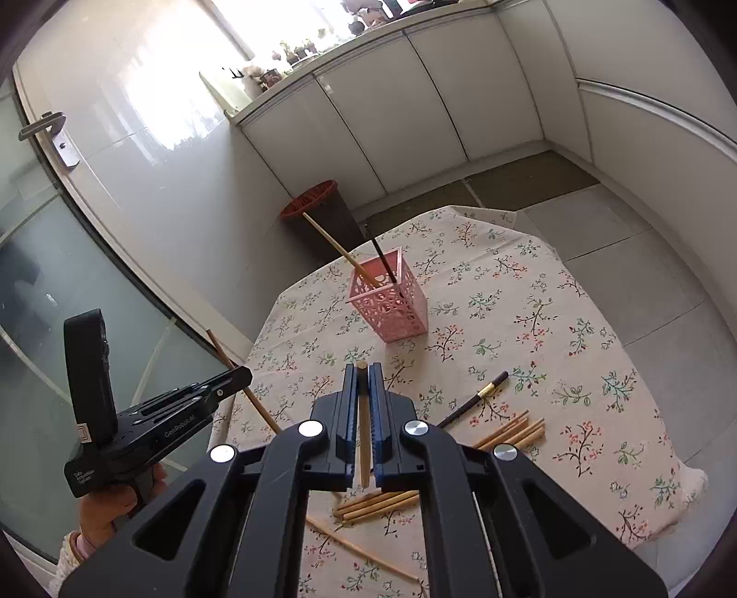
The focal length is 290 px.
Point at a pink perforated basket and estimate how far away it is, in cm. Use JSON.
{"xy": [395, 310], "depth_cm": 36.5}
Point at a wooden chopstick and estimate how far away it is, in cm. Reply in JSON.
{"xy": [367, 277], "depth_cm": 39.6}
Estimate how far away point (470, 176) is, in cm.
115.3
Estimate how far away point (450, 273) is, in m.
0.446
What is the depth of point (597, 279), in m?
0.536
